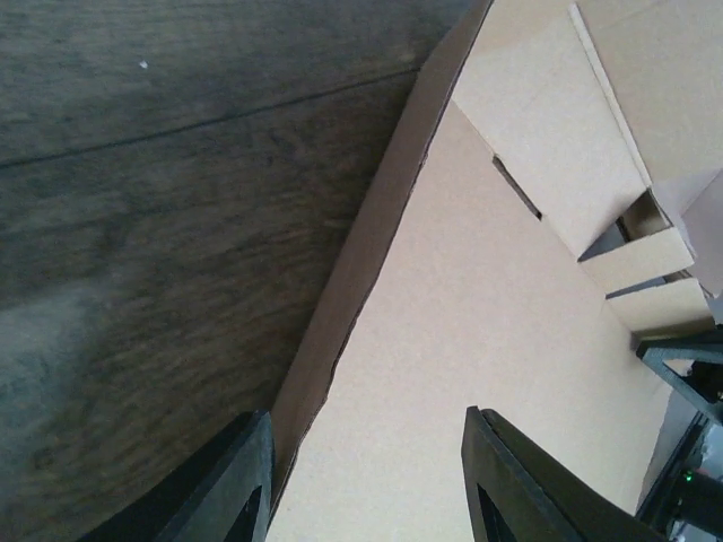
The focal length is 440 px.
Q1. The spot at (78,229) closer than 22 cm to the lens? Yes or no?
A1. yes

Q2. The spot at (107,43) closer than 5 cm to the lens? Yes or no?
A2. no

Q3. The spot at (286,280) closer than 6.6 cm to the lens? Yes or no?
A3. no

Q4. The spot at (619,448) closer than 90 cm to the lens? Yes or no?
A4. yes

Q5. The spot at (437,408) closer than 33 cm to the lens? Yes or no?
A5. yes

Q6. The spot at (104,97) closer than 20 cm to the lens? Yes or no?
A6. yes

